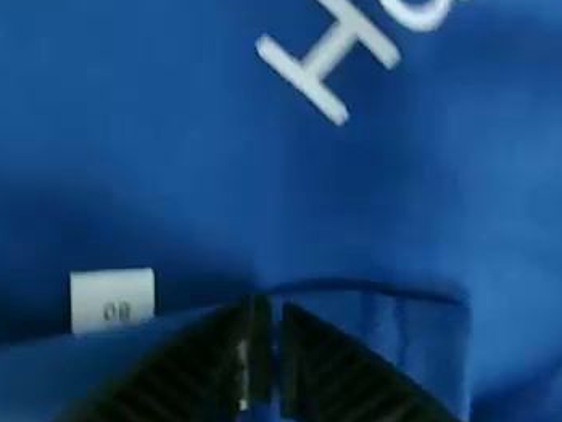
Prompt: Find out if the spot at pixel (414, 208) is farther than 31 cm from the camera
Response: no

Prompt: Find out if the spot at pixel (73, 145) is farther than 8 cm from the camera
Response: yes

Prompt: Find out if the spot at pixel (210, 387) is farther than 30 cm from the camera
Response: no

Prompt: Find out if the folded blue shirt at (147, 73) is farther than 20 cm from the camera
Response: no

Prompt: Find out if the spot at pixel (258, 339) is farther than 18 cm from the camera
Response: no

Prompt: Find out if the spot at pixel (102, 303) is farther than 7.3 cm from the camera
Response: yes

